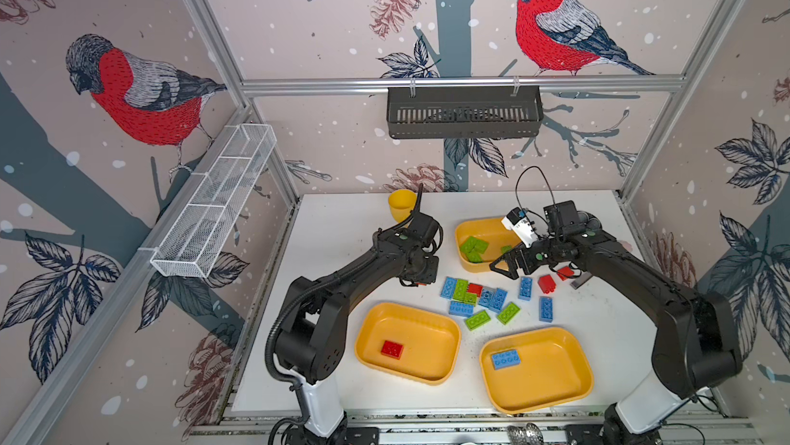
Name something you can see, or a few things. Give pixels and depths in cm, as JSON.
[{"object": "black hanging wire basket", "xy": [421, 113], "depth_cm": 110.3}, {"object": "green lego brick", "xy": [509, 310], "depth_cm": 95.0}, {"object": "blue lego brick", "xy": [545, 302], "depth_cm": 95.6}, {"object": "white wire mesh shelf", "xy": [188, 248], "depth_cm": 71.2}, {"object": "metal tongs", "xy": [529, 439], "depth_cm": 70.4}]
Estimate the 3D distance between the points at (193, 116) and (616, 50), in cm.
107.3
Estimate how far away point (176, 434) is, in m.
0.746
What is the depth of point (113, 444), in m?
0.593
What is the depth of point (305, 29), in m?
0.876
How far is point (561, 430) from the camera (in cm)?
77.4
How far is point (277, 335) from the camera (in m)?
0.507
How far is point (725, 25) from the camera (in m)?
0.840
